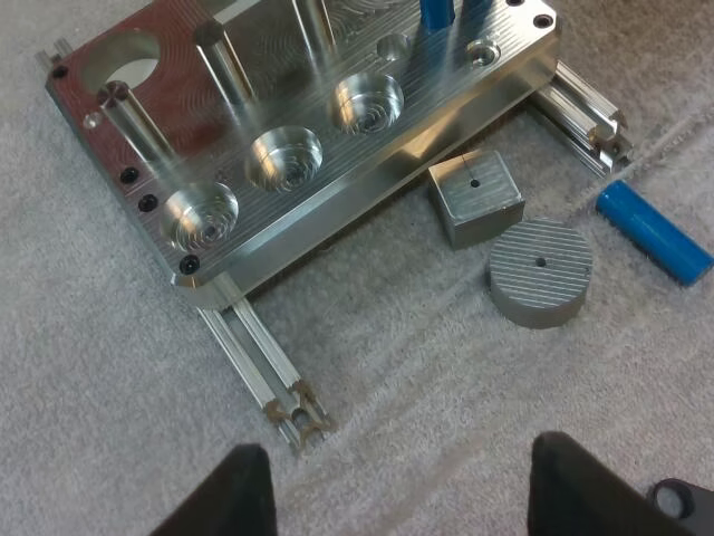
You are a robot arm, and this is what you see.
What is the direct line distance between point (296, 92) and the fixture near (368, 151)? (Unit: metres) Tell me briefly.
Just about 0.057 m.

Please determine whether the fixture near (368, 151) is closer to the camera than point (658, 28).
yes

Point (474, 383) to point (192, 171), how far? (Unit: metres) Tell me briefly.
Somewhere around 0.182 m.

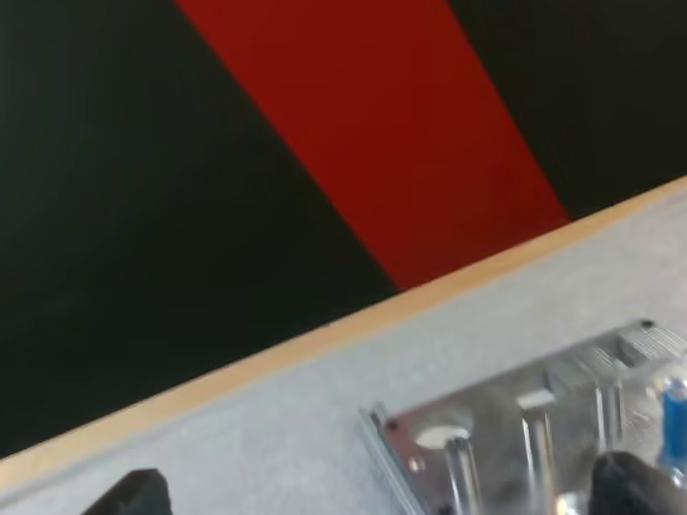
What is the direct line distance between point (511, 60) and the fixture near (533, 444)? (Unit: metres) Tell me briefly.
Just about 0.750 m.

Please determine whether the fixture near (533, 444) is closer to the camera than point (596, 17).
yes

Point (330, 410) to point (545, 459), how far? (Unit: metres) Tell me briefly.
Somewhere around 0.241 m.

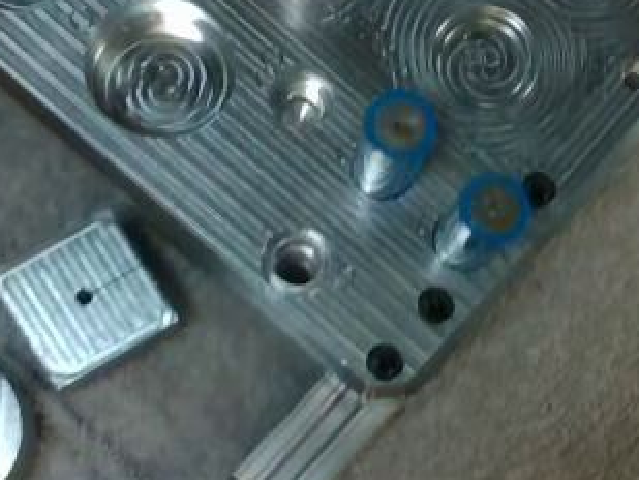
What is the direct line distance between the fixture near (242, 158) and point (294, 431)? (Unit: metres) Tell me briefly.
Just about 0.084 m.

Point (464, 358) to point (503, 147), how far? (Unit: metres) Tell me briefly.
Somewhere around 0.080 m.

